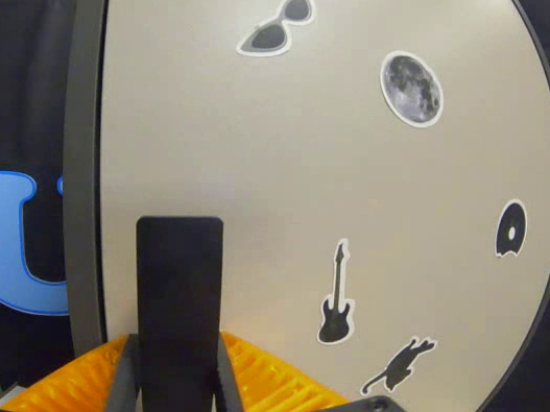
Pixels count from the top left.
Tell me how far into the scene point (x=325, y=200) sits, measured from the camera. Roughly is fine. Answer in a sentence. That's 18 cm.
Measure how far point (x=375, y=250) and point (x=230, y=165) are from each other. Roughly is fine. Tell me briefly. About 10 cm apart.
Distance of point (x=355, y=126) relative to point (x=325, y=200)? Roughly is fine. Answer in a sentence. My estimate is 5 cm.
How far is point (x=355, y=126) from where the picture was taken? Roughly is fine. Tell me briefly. Somewhere near 18 cm.
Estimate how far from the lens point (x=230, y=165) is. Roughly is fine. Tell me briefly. 16 cm, roughly.
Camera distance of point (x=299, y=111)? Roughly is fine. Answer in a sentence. Point (x=299, y=111) sits about 17 cm away.
